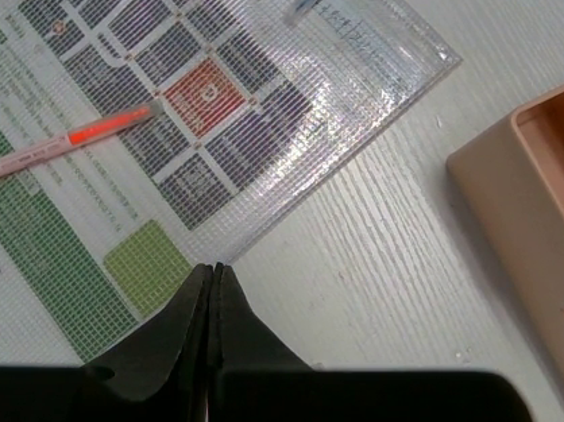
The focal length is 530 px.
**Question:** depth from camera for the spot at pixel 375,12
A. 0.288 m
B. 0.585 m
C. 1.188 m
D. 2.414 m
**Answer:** A

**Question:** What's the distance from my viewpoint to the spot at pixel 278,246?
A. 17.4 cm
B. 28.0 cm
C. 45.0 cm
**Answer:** B

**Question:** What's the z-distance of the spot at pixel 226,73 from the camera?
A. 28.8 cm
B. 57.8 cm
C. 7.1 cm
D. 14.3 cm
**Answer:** A

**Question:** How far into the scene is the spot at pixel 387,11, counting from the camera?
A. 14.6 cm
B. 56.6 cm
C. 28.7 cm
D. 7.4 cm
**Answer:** C

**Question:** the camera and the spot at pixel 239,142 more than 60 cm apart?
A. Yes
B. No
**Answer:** B

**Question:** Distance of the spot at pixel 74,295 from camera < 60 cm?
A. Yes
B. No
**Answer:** A

